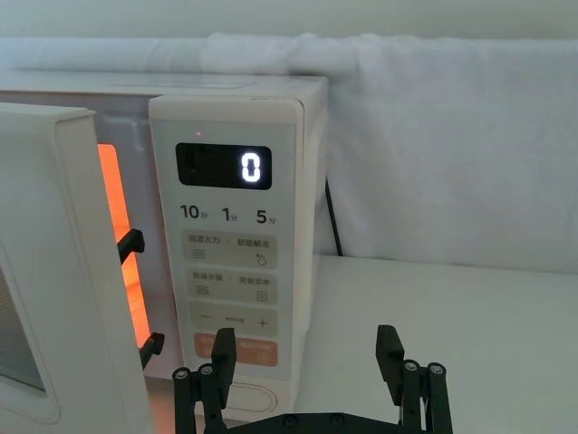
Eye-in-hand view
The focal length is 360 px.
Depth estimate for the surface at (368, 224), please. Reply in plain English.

That's 505 mm.

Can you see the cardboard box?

No

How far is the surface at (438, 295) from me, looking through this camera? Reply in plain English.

Depth: 447 mm.

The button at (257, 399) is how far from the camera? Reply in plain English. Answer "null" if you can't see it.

258 mm or so.

